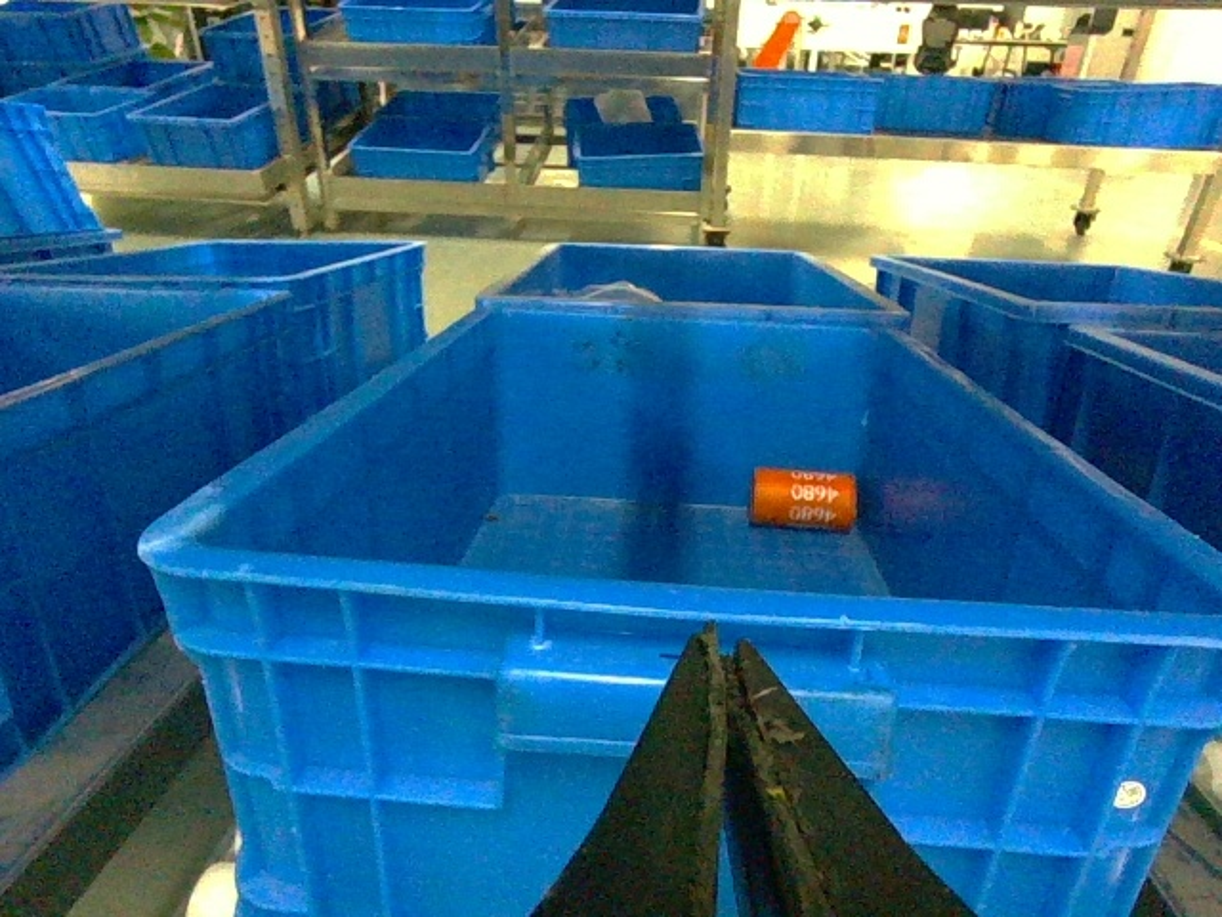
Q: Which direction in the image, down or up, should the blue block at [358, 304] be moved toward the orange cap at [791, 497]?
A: down
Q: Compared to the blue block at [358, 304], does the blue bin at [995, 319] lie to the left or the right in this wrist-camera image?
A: right
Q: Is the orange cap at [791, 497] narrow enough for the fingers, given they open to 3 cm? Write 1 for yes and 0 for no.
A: 0
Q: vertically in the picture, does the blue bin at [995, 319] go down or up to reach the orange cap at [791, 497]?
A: down
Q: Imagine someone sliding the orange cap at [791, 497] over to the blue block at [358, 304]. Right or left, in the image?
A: left
